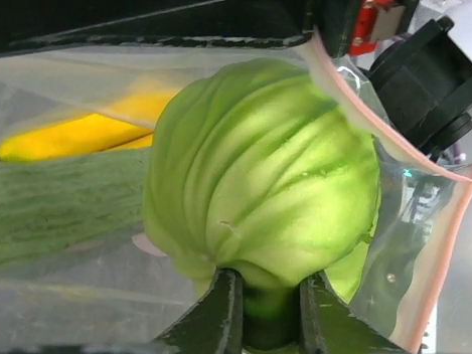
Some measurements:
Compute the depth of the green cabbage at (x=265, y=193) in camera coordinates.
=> The green cabbage at (x=265, y=193) has a depth from the camera of 12 cm.
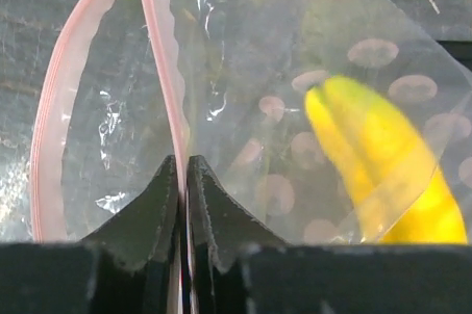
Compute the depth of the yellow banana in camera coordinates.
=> The yellow banana has a depth from the camera of 30 cm.
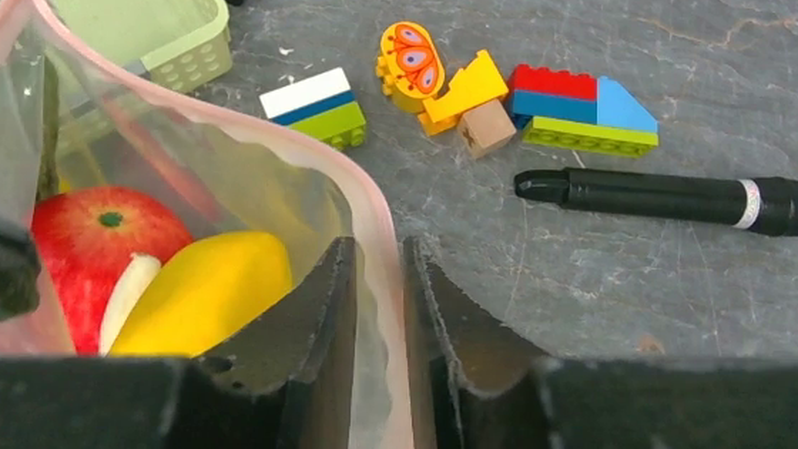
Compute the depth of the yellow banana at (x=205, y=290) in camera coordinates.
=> The yellow banana at (x=205, y=290) has a depth from the camera of 19 cm.
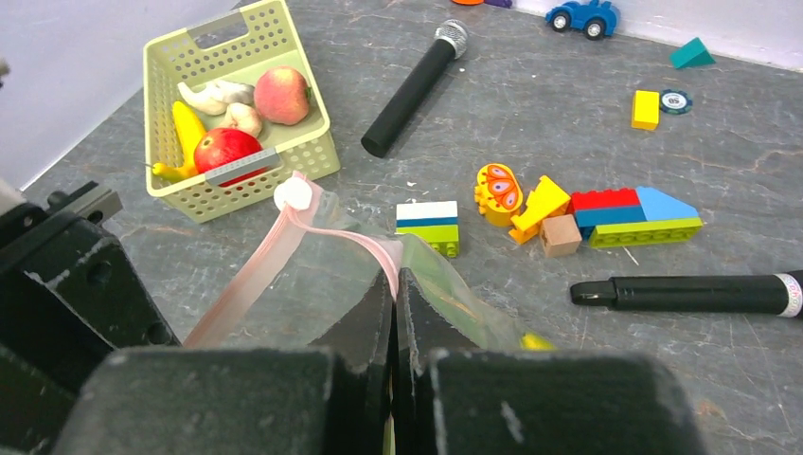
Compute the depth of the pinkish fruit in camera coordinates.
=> The pinkish fruit has a depth from the camera of 51 cm.
